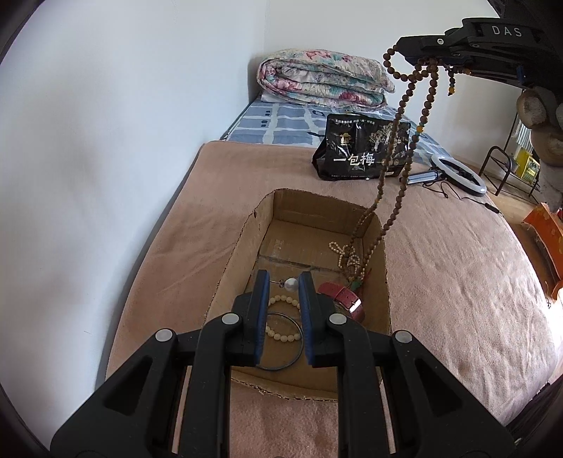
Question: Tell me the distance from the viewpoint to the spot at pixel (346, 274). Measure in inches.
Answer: About 11.2 inches from the camera.

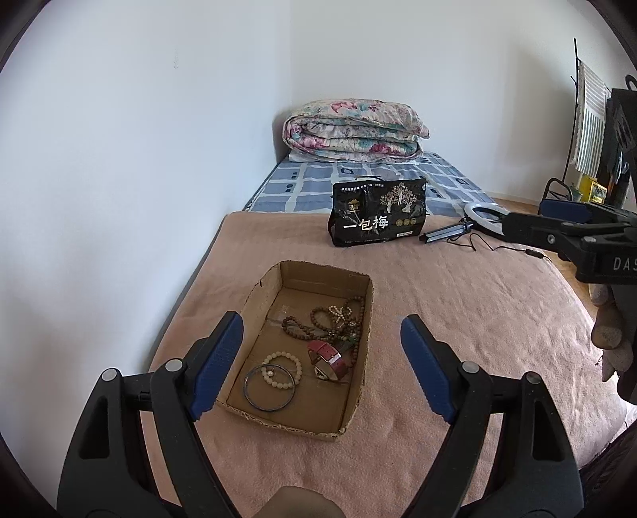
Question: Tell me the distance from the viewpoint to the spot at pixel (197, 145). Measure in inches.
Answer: About 18.5 inches from the camera.

